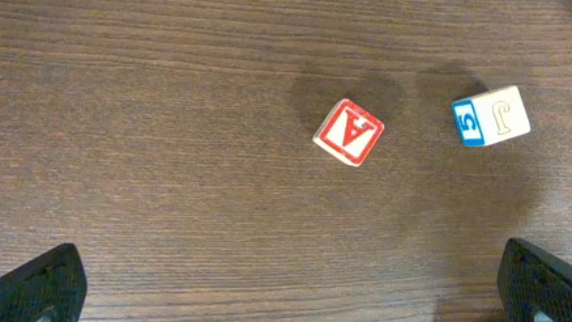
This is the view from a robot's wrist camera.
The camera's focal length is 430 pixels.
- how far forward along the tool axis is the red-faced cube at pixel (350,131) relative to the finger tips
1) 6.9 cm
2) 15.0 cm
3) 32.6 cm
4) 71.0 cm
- 2
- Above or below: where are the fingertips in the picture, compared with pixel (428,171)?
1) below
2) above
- 1
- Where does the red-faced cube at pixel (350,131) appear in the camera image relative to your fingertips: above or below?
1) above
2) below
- 1
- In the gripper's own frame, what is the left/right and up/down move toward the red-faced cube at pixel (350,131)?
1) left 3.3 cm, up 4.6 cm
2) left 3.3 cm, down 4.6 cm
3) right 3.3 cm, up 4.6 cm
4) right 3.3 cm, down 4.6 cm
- 4
